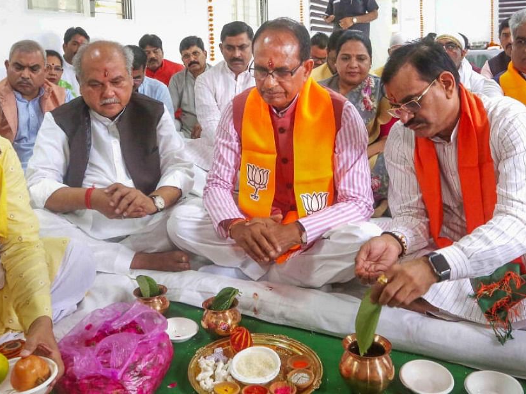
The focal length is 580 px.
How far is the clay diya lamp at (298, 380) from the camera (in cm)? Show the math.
Opposite edges: (286, 379), (313, 379)
Actual size ≈ 7.7 cm
Apparent size = 313 - 286 = 27 px
Depth = focal length × actual size / apparent size = 580 × 7.7 / 27 = 165.4 cm
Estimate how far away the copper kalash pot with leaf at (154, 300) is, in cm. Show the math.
Opposite edges: (136, 299), (169, 299)
Actual size ≈ 12.4 cm
Apparent size = 169 - 136 = 33 px
Depth = focal length × actual size / apparent size = 580 × 12.4 / 33 = 217.9 cm
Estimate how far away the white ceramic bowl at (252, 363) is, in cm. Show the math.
Opposite edges: (229, 365), (281, 365)
Actual size ≈ 15.4 cm
Apparent size = 281 - 229 = 52 px
Depth = focal length × actual size / apparent size = 580 × 15.4 / 52 = 171.8 cm
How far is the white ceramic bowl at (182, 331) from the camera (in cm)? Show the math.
Opposite edges: (166, 330), (198, 330)
Actual size ≈ 11.6 cm
Apparent size = 198 - 166 = 32 px
Depth = focal length × actual size / apparent size = 580 × 11.6 / 32 = 210.2 cm
